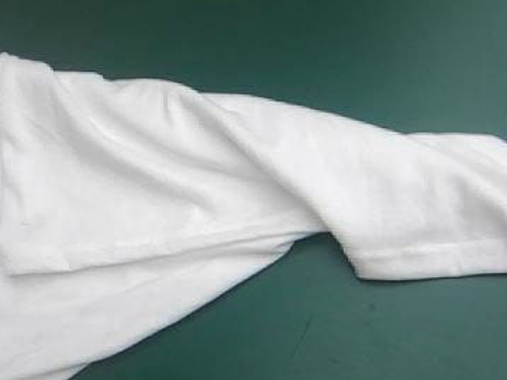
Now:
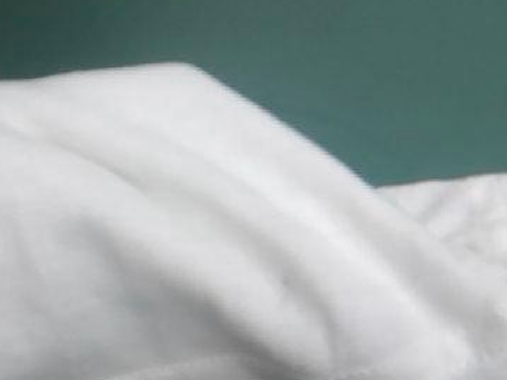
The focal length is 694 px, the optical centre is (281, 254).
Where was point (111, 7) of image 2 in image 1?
[465, 113]
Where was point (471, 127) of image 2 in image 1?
out of view
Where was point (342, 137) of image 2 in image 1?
out of view
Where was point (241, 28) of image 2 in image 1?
out of view
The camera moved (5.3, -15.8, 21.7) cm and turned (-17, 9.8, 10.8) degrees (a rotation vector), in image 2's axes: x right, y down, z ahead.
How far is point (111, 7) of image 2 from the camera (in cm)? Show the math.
Same point in image 1: (465, 113)
Lens distortion: small
Without the rotation = (465, 113) rotated by (17, -9.8, -10.8) degrees = (304, -139)
Shift in x = 304 - 111 = 193 px
Pixels from centre = 304 - 281 = 23 px
Depth = (focal length × move right - pixels from centre × move ahead) / shift = (694 × 5.3 - 23 × 21.7) / 193 = (3678.2 - 499.1) / 193 = 3179.1 / 193 = 16.5 cm
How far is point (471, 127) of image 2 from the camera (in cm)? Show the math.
Same point in image 1: out of view, so can't triangulate
Estimated depth ≈ 16.3 cm
